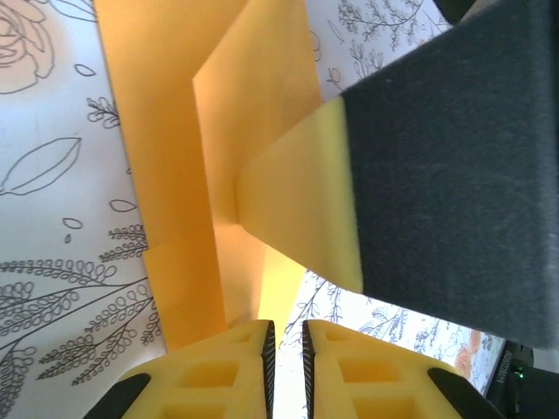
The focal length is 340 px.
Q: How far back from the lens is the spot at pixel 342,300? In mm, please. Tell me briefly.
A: Maybe 164 mm.
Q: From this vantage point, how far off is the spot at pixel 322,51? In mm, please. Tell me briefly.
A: The depth is 161 mm.
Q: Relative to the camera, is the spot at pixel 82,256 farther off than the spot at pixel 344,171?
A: Yes.
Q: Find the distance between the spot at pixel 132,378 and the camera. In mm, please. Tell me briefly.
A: The spot at pixel 132,378 sits about 63 mm away.
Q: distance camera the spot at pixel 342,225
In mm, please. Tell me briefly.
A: That's 59 mm.
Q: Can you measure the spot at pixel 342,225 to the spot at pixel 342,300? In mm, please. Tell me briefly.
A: About 114 mm, straight-line.
